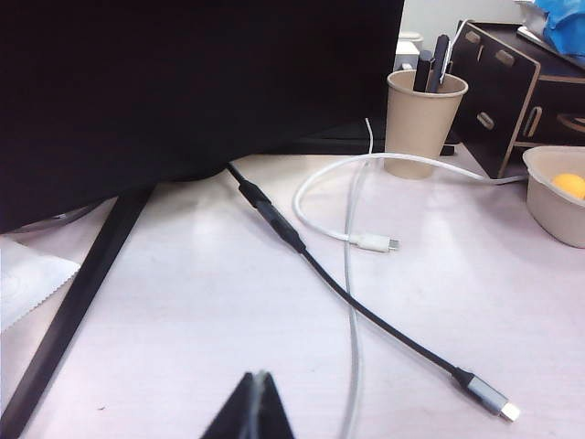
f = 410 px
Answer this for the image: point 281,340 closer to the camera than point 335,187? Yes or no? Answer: yes
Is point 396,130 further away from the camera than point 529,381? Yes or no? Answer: yes
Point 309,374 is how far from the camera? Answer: ~0.241 m
